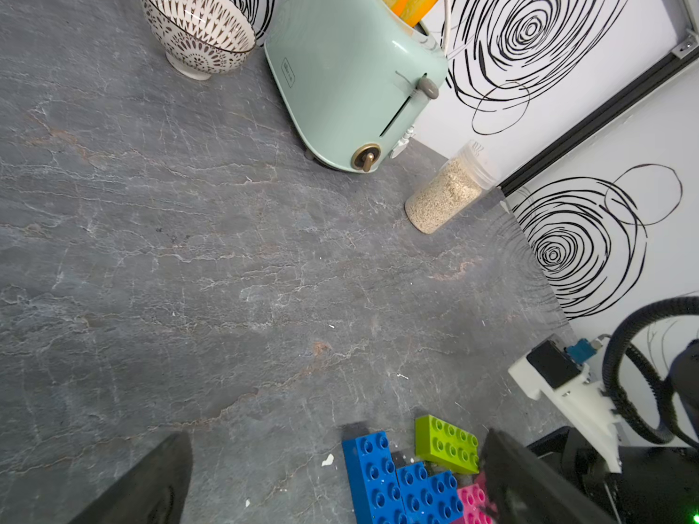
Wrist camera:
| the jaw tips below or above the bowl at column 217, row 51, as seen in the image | below |
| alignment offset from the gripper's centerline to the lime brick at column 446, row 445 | 10 cm right; 18 cm down |
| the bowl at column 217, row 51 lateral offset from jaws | 11 cm left |
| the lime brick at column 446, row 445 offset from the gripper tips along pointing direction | 13 cm |
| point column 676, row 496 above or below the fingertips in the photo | below |
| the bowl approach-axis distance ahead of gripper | 30 cm |
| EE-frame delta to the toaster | 2 cm right; 11 cm up; 31 cm forward |
